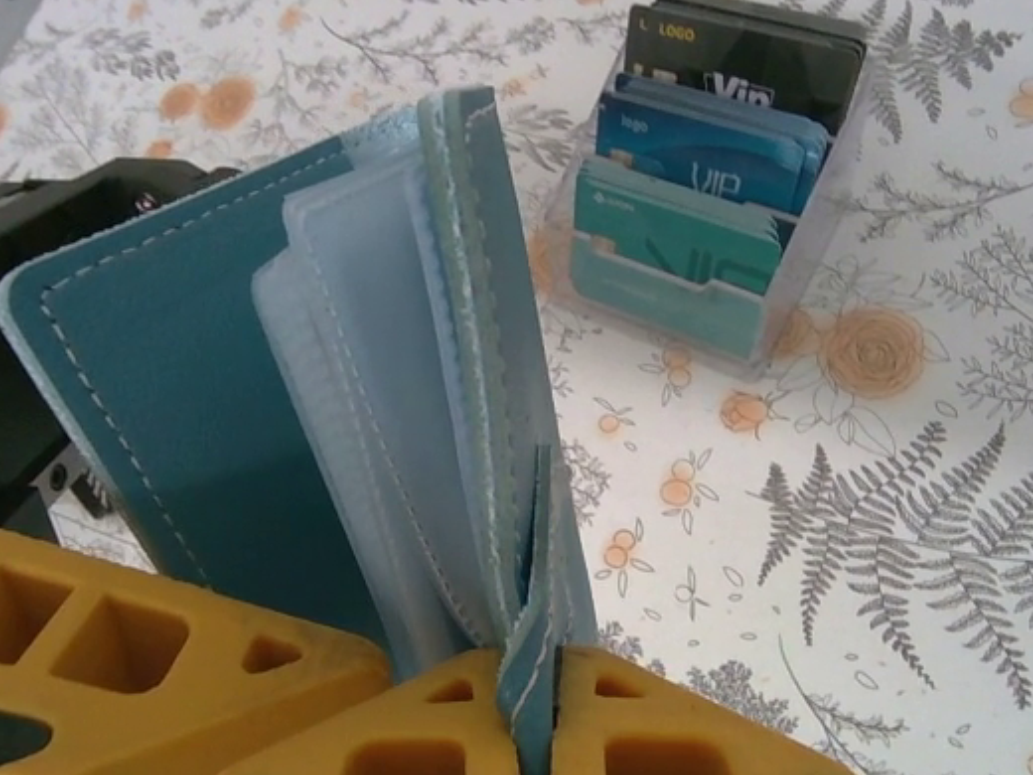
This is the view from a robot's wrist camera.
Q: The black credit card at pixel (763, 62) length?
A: Roughly 3.8 inches.
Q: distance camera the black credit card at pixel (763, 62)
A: Roughly 11.9 inches.
